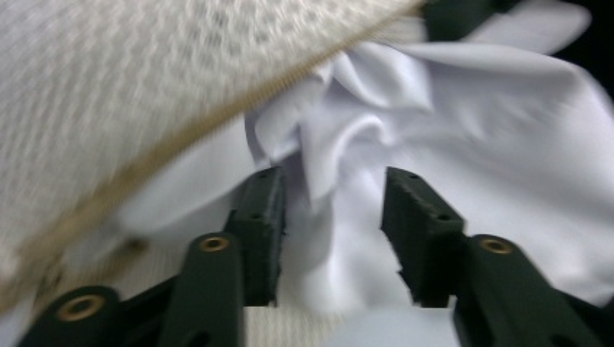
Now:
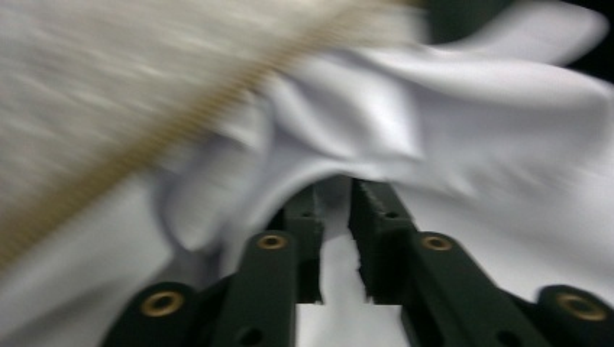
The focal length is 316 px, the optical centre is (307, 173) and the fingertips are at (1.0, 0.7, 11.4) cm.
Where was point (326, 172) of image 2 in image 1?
[365, 126]
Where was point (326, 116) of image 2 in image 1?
[371, 80]
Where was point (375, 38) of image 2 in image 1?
[391, 37]
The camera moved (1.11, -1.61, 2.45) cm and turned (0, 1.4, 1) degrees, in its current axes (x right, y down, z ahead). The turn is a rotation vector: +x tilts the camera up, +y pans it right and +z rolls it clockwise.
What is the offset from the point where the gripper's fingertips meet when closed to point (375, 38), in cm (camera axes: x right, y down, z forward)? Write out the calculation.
In image 1: (391, 37)
Lens distortion: small
With the camera's turn undone = (391, 37) rotated by (0, -1.4, -1) degrees = (380, 36)
Parallax in x = 380 - 375 = 5 px, too small to triangulate
Depth by eye: about 10.2 cm
Right of the camera = (x - centre x) * depth / focal length = (375 - 307) * 10.2 / 316 = 2.2 cm
Down from the camera = (y - centre y) * depth / focal length = (38 - 173) * 10.2 / 316 = -4.4 cm
From the fingertips = (right, down, depth) - fingertips = (2.2, -4.4, 10.2) - (1.0, 0.7, 11.4) = (1.2, -5.1, -1.2) cm
Between the fingers? no
